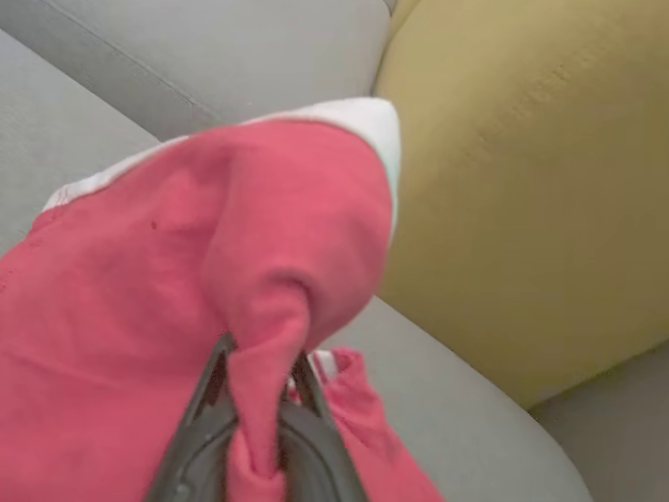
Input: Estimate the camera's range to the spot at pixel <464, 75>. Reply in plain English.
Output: From where the picture was taken, the spot at pixel <464, 75> is about 20.6 inches away.
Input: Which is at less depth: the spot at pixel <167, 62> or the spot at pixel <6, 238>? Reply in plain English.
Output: In this photo, of the spot at pixel <167, 62> and the spot at pixel <6, 238>, the one closer to the camera is the spot at pixel <6, 238>.
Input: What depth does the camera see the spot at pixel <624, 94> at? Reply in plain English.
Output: Along the camera's viewing axis, the spot at pixel <624, 94> is 15.5 inches out.
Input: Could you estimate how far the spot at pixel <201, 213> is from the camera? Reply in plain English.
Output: The spot at pixel <201, 213> lies at roughly 4.3 inches from the camera.
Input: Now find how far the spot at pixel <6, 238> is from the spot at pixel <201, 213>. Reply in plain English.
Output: The spot at pixel <201, 213> and the spot at pixel <6, 238> are 6.1 inches apart.
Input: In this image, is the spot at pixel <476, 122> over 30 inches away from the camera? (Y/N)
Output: N
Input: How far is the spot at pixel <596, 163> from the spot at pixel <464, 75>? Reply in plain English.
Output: The estimated distance from the spot at pixel <464, 75> to the spot at pixel <596, 163> is 6.6 inches.
